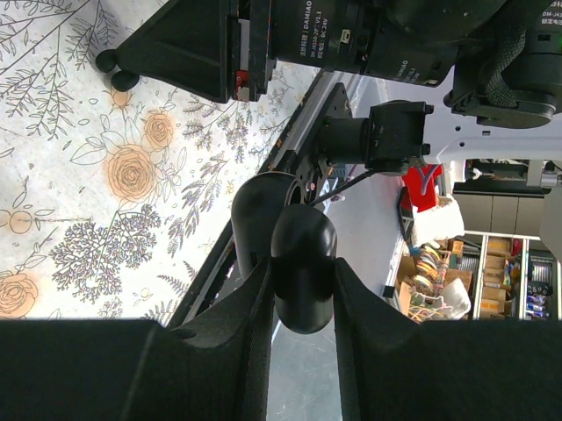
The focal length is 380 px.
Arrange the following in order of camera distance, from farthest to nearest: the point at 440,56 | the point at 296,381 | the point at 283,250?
1. the point at 296,381
2. the point at 440,56
3. the point at 283,250

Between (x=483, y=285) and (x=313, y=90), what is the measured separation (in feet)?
12.595

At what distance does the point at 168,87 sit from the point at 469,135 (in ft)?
1.018

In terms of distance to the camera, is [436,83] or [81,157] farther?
[81,157]

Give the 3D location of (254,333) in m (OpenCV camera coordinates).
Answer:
(-0.006, 0.027, 0.082)

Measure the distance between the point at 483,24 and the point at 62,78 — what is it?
0.783ft

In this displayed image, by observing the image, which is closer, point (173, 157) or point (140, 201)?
point (140, 201)

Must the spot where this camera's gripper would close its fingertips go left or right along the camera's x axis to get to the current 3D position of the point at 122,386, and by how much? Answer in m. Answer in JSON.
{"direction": "left", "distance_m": 0.023}

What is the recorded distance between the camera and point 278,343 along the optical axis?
46.7 cm

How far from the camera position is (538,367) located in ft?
0.097

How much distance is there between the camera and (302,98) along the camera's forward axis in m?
0.488

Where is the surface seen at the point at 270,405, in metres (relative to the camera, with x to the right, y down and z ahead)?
(-0.013, 0.240, 0.460)

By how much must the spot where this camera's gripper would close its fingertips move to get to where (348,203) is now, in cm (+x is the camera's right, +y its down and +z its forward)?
(10.4, -3.1, 48.2)

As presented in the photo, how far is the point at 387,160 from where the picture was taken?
451mm

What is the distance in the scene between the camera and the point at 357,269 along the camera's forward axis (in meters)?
0.700

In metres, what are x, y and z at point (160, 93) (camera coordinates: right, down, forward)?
(-0.092, -0.090, 0.298)

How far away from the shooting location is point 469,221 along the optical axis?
401.6 cm

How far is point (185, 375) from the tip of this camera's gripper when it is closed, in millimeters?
104

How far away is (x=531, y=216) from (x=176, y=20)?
4326mm

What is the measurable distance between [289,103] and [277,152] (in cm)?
6.4

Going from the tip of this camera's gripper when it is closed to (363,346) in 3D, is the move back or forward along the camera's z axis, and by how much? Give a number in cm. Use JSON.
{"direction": "back", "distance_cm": 7.9}

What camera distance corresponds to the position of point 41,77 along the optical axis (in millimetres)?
227

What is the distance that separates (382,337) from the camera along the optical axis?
0.068m

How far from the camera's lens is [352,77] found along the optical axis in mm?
614

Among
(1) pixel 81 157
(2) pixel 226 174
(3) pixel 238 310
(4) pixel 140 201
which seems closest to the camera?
(3) pixel 238 310

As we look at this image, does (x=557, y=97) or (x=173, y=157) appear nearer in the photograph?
(x=557, y=97)

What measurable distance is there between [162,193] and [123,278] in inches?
2.76
